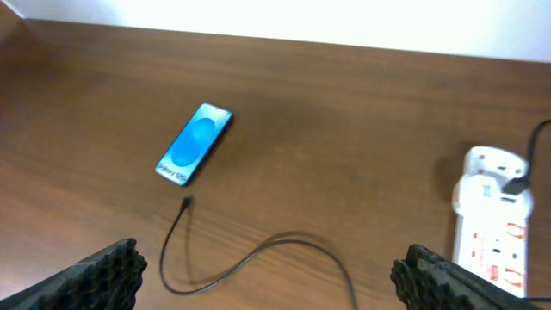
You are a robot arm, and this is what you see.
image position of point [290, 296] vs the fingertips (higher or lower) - lower
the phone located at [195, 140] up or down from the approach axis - down
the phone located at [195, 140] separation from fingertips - 43.1 centimetres
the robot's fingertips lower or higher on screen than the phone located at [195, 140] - lower
